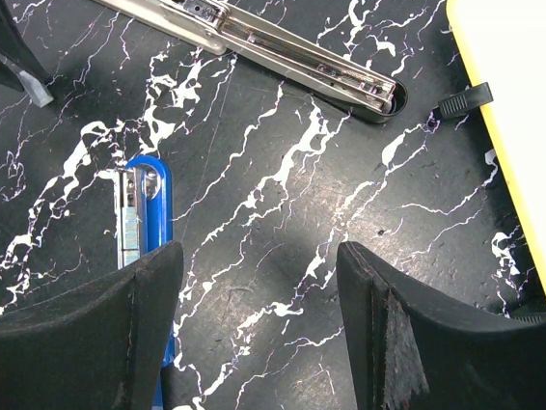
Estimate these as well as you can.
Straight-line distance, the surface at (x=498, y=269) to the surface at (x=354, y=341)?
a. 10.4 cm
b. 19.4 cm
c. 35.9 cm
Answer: b
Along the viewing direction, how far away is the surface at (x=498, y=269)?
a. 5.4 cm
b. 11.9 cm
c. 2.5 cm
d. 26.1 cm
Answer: d
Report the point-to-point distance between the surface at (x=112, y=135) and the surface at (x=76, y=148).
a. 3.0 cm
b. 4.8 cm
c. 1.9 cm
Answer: a
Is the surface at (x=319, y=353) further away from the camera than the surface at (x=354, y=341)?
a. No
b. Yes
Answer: b
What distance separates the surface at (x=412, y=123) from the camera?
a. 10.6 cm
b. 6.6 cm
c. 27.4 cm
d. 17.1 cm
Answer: c
